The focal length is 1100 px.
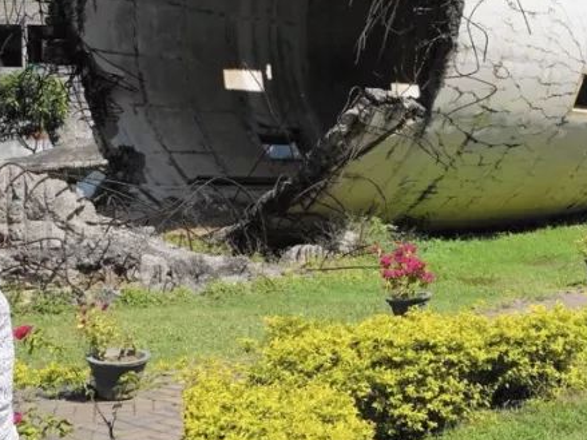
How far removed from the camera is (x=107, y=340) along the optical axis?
7399 mm

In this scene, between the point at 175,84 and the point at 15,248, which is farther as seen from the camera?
the point at 175,84

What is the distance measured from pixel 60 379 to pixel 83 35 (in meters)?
6.61

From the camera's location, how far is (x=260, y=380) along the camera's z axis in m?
6.35

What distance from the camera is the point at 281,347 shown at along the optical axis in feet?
21.4

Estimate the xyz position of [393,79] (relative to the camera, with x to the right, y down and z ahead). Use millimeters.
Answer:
(1345, -1886, 14572)

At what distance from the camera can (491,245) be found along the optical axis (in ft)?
39.3

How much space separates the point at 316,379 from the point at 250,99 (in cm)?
897

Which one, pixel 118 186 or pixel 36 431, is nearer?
pixel 36 431

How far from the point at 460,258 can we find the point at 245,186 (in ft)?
12.6

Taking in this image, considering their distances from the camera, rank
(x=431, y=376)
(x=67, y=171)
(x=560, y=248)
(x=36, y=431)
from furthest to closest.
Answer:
(x=67, y=171), (x=560, y=248), (x=431, y=376), (x=36, y=431)

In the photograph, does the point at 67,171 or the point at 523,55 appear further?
the point at 67,171

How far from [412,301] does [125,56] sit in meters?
6.29

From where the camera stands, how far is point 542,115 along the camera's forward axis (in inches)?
419

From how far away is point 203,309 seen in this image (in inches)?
390

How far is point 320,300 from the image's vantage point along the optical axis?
992 cm

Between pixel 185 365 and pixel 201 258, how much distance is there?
11.5ft

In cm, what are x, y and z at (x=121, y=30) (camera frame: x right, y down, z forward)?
(-208, -231, 1346)

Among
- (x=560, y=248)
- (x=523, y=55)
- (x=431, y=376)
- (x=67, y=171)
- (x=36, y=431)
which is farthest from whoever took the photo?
(x=67, y=171)

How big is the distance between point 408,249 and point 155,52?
602 centimetres

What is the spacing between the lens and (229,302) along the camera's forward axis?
10.2 metres

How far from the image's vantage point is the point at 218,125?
47.3ft

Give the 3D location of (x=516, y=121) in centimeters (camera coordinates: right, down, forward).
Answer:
(219, -97, 1057)
